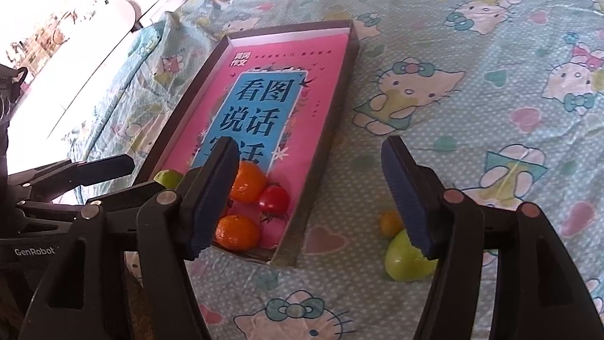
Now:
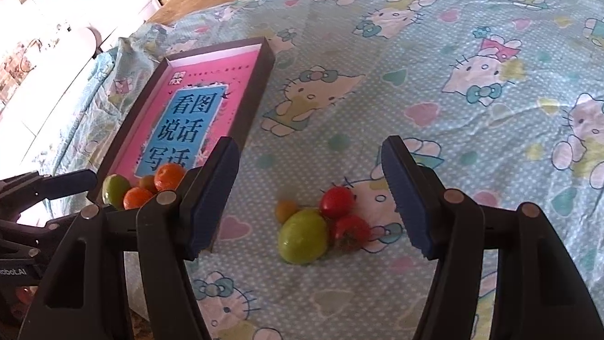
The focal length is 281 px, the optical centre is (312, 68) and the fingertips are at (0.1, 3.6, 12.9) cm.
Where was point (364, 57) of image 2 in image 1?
[461, 52]
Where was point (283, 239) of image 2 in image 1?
[393, 255]
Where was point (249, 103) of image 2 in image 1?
[338, 94]
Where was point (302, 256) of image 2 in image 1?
[413, 274]
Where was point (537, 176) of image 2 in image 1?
out of view
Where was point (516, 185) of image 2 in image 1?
out of view
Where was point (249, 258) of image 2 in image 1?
[344, 275]
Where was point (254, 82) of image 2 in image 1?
[344, 70]
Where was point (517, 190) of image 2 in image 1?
out of view
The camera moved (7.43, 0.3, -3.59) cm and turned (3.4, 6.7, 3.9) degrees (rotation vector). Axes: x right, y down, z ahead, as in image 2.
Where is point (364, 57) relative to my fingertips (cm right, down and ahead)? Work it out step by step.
In image 1: (461, 52)
Lens distortion: too large to triangulate
Depth by eye ≈ 36.2 cm
Right of the camera = (x − centre x) × depth ÷ focal length = (364 − 312) × 36.2 ÷ 281 = 6.7 cm
Down from the camera = (y − centre y) × depth ÷ focal length = (57 − 68) × 36.2 ÷ 281 = -1.4 cm
Offset = (right, down, depth) − fingertips = (6.7, -1.4, 36.2) − (0.1, 3.6, 12.9) = (6.6, -5.0, 23.3) cm
Between the fingers? no
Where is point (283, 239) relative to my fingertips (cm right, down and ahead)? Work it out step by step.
In image 1: (393, 255)
Lens distortion: too large to triangulate
Depth by eye ≈ 19.8 cm
Right of the camera ≈ -2.3 cm
Down from the camera ≈ 14.0 cm
Offset = (right, down, depth) − fingertips = (-2.3, 14.0, 19.8) − (0.1, 3.6, 12.9) = (-2.4, 10.4, 6.9) cm
Between the fingers? no
